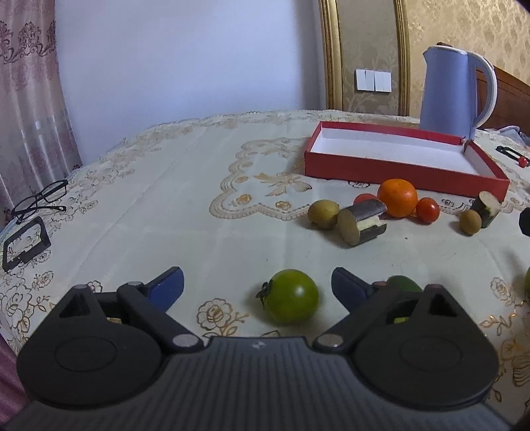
Is the green tomato at (291, 300) supposed to come closer to the camera or go farther from the camera to get to the yellow-green fruit at (323, 214)?
Answer:
farther
To reach the brown fruit at (470, 221), does the yellow-green fruit at (323, 214) need to go left or right, judging by the image?
Answer:
right
Tell me whether the empty red box at (397, 172) is left or right of the green tomato at (291, 300) in the image.
Answer:
right
Which vertical direction in the image is the green tomato at (291, 300) from the brown fruit at (470, 221)? Answer up or down.
Answer:
down
